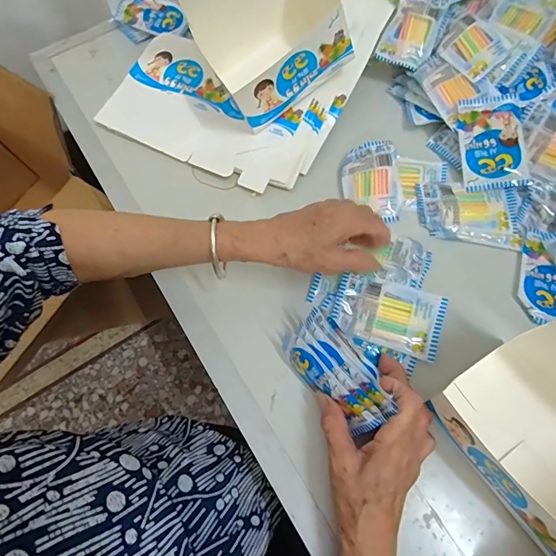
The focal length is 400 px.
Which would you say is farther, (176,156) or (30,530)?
(176,156)

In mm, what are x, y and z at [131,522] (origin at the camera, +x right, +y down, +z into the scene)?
(-95, 159, 262)

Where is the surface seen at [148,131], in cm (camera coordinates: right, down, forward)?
(-16.0, -18.2, 50.0)

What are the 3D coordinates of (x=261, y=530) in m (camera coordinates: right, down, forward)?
(-0.016, 0.248, 0.396)

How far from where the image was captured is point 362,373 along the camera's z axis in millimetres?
330

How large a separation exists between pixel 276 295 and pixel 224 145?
0.650 feet

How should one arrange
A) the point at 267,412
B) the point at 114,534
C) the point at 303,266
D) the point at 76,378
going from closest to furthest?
the point at 114,534 → the point at 303,266 → the point at 267,412 → the point at 76,378

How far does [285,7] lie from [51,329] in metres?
0.705

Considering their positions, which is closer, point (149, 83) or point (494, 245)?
point (494, 245)

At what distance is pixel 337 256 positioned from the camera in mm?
348

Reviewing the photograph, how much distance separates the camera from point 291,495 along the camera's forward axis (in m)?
0.349

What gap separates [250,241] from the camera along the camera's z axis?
32.4cm

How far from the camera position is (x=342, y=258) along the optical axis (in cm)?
35.3

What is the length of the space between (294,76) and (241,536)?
0.463 metres

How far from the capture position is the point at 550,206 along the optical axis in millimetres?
431

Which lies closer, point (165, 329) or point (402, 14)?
point (402, 14)

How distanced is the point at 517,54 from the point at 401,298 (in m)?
0.322

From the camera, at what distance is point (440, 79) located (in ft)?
1.547

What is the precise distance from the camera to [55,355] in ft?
3.519

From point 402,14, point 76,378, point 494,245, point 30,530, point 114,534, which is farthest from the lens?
point 76,378

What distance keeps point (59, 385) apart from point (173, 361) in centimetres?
29.5

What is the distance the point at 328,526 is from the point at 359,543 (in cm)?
5.1

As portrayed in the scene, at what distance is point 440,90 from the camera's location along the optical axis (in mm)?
469
